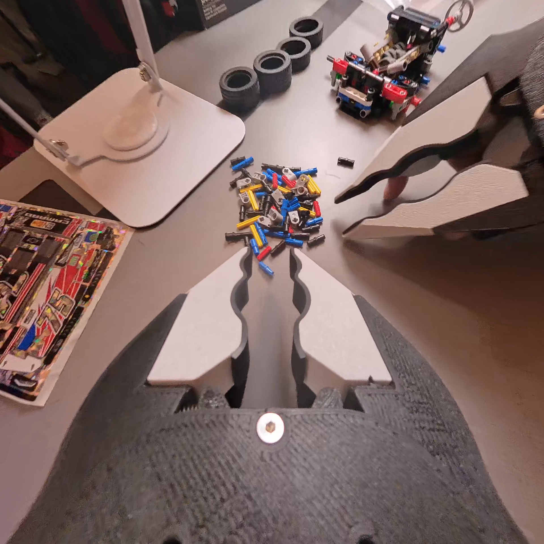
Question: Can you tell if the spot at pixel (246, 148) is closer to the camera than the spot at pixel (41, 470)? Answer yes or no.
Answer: no

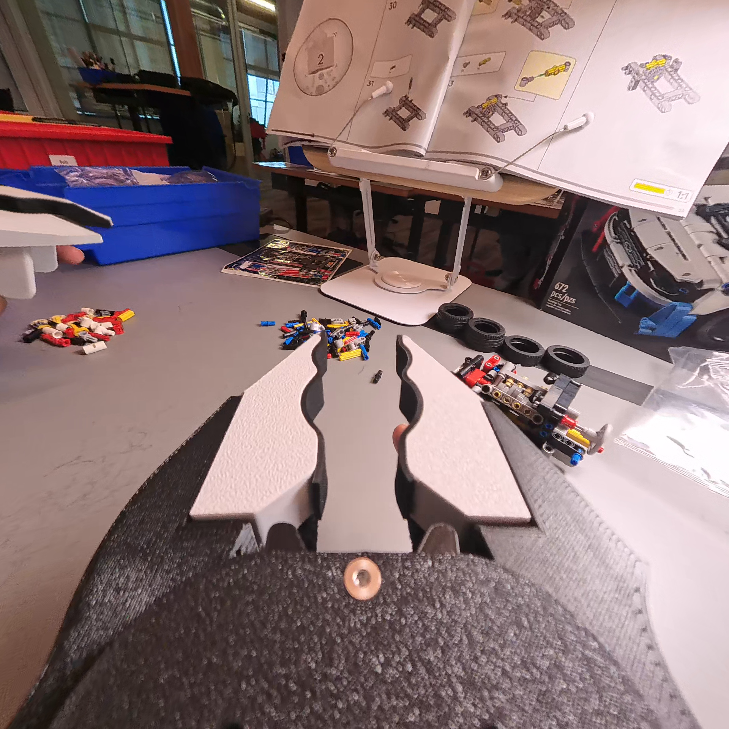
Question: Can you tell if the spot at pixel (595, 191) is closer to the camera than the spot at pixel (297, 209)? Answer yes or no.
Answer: yes

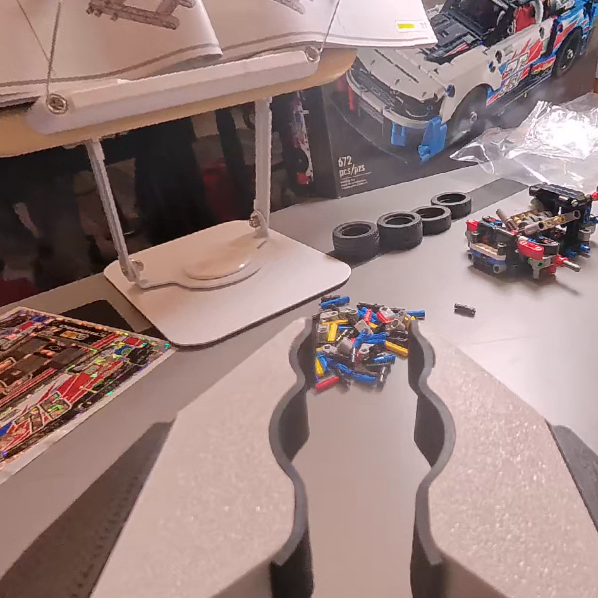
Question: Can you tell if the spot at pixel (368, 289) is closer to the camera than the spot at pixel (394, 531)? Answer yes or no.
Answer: no

